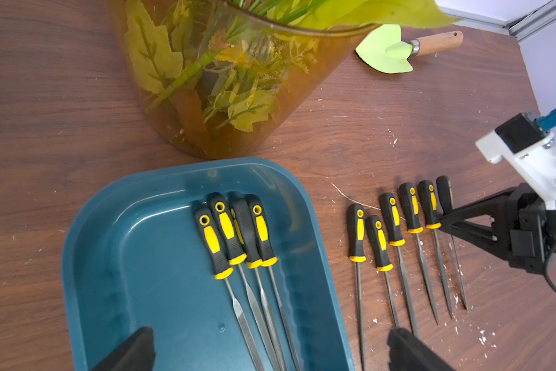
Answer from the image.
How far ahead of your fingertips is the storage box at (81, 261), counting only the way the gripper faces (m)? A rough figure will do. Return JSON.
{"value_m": 0.05}
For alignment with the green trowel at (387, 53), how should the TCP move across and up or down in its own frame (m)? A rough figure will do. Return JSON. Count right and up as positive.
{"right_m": 0.18, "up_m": 0.10}
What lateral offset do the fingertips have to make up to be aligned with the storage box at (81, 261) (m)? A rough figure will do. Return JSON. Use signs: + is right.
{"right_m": -0.11}
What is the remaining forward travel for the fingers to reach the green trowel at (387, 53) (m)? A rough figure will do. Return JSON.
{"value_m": 0.35}
